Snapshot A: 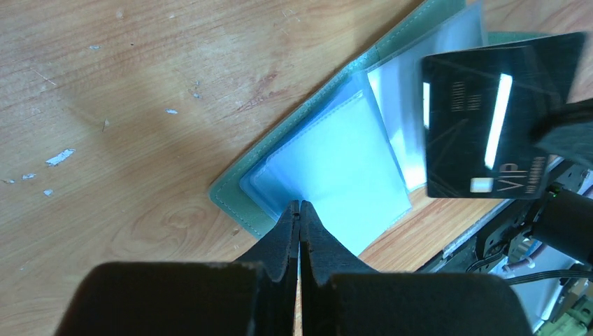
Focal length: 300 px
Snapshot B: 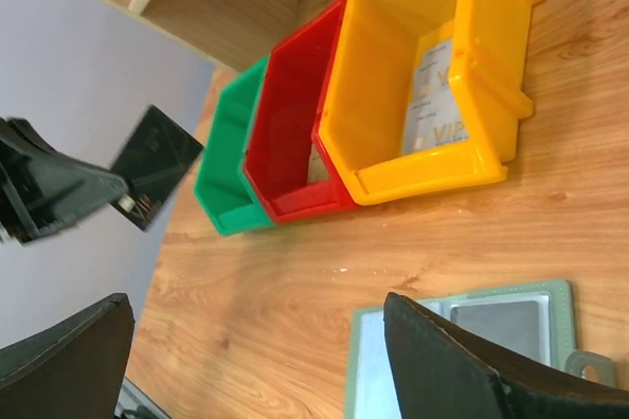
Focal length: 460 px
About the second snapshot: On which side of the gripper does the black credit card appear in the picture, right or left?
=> Left
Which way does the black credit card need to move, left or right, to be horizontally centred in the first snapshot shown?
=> Left
